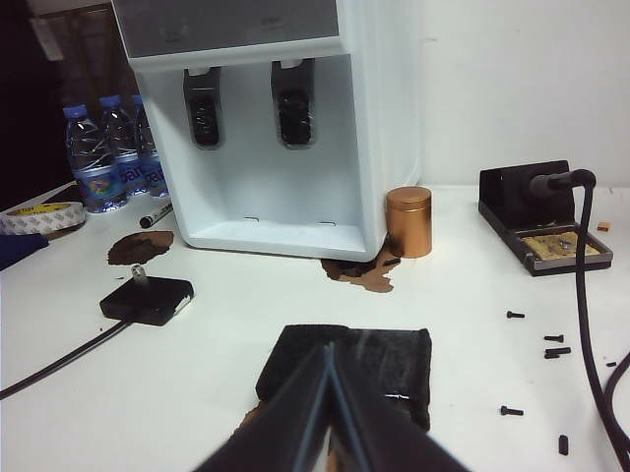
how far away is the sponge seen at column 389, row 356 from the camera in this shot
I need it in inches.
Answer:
It's 11 in away.
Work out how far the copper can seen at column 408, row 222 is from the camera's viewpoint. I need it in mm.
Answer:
It's roughly 457 mm from the lens.
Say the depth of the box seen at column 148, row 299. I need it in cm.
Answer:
Around 42 cm.
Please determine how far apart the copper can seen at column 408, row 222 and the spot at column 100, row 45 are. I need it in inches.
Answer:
That's roughly 69 in.
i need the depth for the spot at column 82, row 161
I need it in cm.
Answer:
Close to 69 cm.
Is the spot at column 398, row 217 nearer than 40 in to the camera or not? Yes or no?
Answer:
yes
